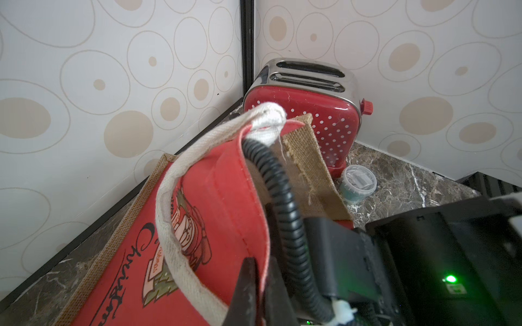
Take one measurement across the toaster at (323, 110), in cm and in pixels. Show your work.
True size ≈ 24.9 cm
Opposite edges: (264, 65), (356, 135)
Size in pixels = sqrt((356 - 264)^2 + (135 - 65)^2) = 116 px
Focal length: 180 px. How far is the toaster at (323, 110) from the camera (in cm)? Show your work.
Distance = focal length * true size / size in pixels = 180 * 24.9 / 116 = 38.6 cm
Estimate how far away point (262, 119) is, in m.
0.109
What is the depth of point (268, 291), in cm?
7.0
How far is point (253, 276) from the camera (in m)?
0.078
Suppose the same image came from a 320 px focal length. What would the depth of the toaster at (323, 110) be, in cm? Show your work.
Distance = focal length * true size / size in pixels = 320 * 24.9 / 116 = 68.7 cm
